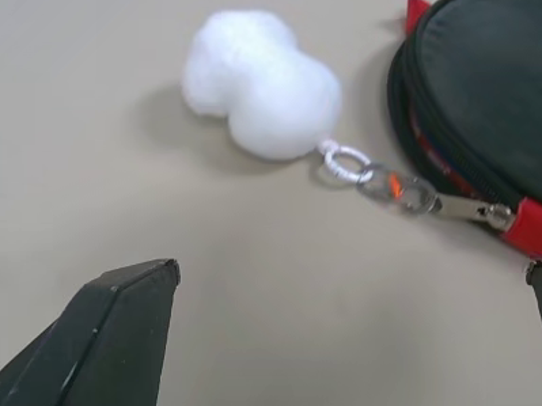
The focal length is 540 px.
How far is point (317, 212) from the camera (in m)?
0.179
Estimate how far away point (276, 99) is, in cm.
17.4
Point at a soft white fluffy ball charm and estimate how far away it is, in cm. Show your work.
Pixel: (250, 76)
Opposite edges: (196, 34), (329, 134)
Size in pixels = √((329 − 196)² + (134 − 34)²) = 166 px
Physical size ≈ 5.6 cm
Depth = focal length × physical size / size in pixels = 540 × 5.6 / 166 = 18.2 cm
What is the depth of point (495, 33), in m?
0.232
